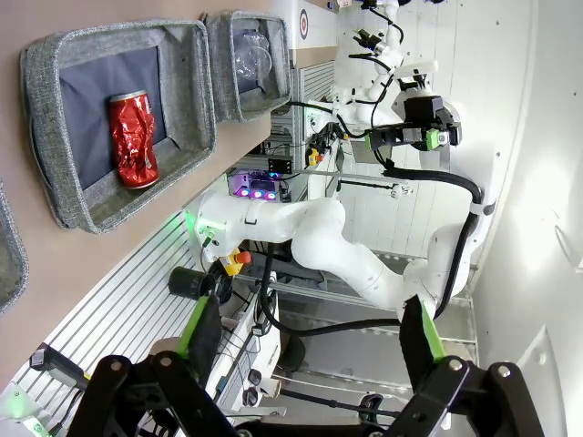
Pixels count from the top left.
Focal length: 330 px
Estimate the distance from the camera to the red can. Not visible? Then just say skip.
39 centimetres
